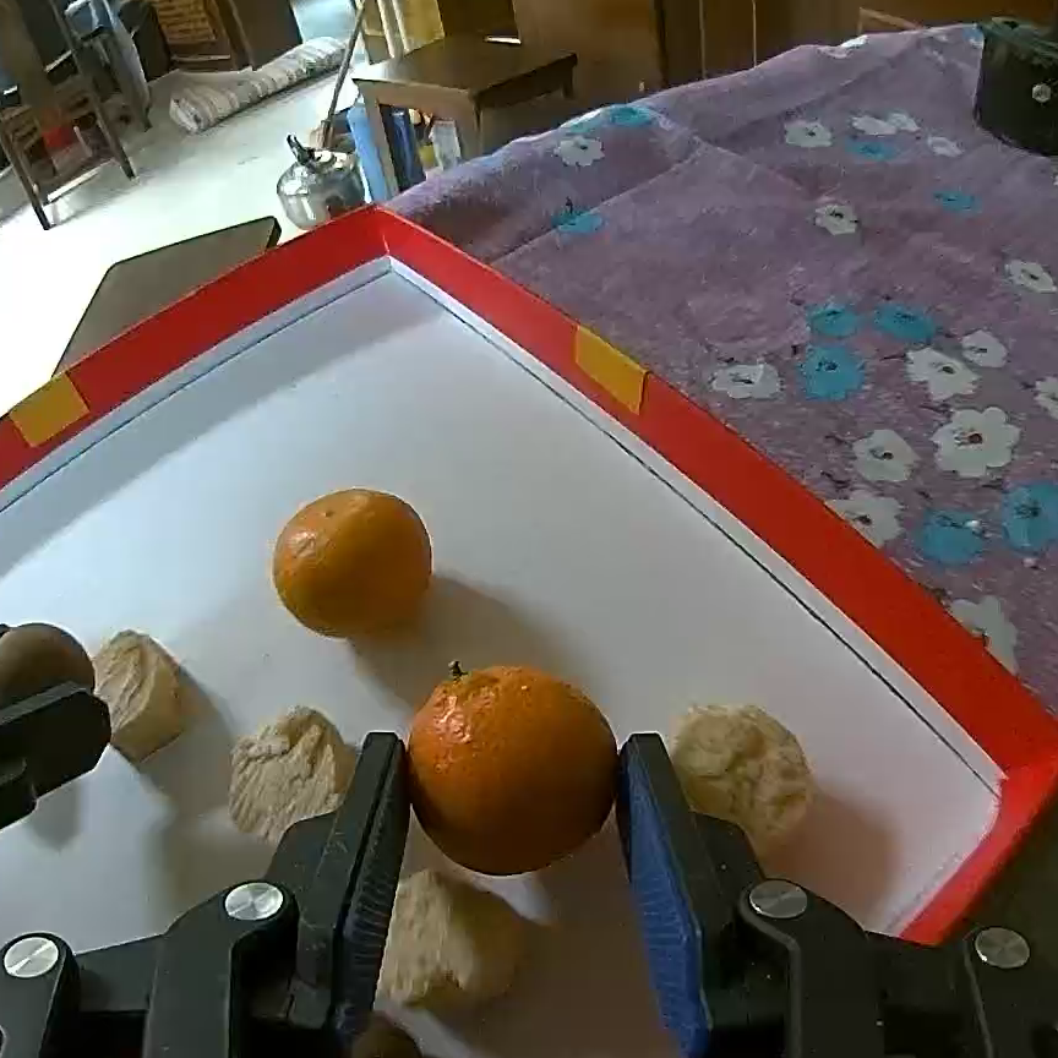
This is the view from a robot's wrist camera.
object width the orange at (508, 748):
32 millimeters.
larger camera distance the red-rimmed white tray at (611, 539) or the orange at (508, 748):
The red-rimmed white tray.
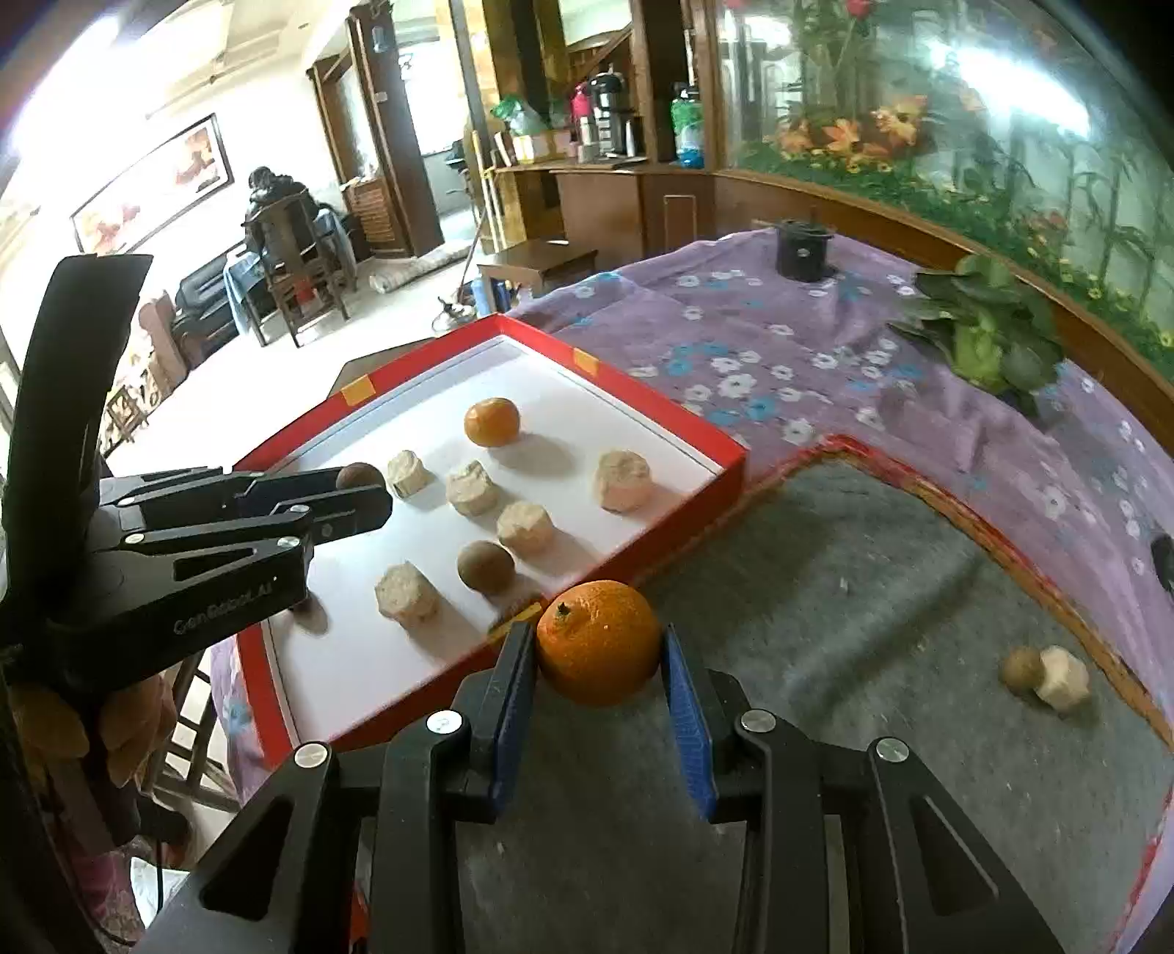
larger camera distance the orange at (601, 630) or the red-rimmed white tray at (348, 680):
The red-rimmed white tray.
